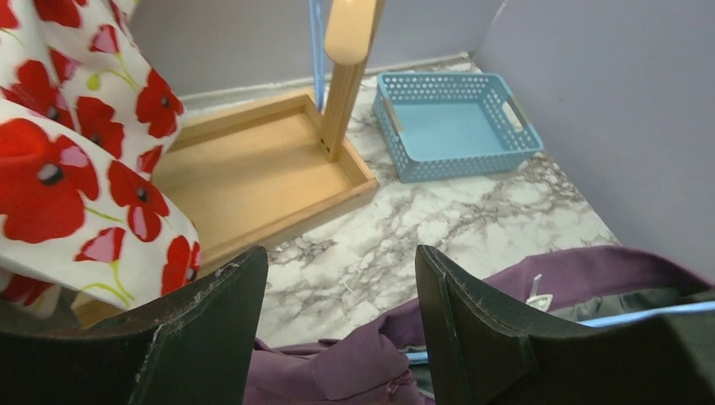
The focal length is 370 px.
[INFO] the floral cloth @ <98, 236> forward distance from tips along the tool axis (cm): 3
[INFO] the floral cloth @ <98, 236> offset from gripper (L/R) (cm): left 13
